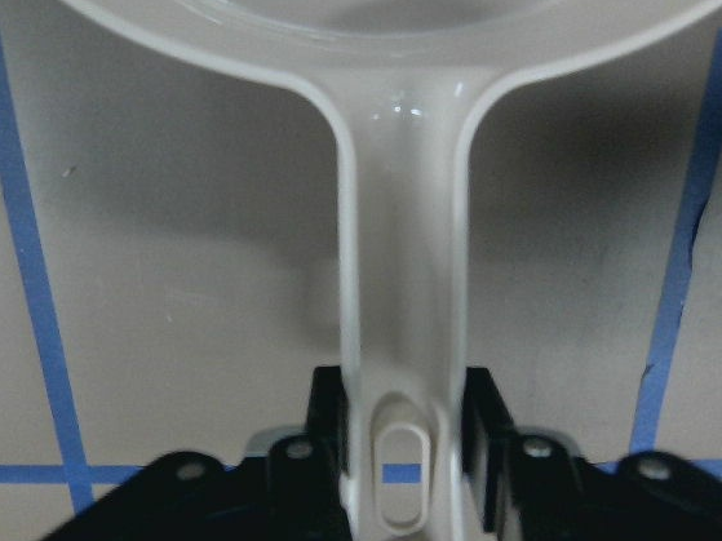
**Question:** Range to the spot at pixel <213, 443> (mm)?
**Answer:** 242 millimeters

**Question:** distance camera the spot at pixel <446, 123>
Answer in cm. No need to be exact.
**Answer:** 16 centimeters

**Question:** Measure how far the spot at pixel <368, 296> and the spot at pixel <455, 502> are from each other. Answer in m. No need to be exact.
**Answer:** 0.06 meters

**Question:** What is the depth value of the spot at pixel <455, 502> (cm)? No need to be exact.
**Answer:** 16 centimeters

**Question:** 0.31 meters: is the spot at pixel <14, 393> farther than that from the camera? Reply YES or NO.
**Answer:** NO

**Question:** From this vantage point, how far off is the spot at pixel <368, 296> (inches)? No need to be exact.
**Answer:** 6 inches

